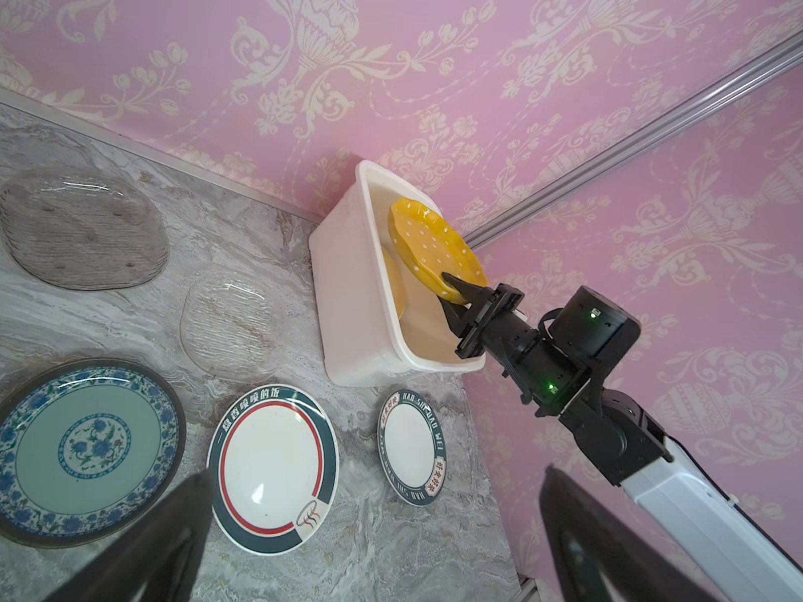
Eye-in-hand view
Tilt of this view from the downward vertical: 57 deg
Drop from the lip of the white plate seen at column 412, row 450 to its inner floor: 1.0 centimeters
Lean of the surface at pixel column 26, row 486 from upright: 87 deg
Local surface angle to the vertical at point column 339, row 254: 1 deg
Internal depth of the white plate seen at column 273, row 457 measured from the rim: 1.3 centimeters
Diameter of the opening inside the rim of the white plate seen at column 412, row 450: 15.4 centimeters
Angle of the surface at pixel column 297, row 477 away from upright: 89 deg
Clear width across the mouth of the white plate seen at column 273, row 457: 16.2 centimeters
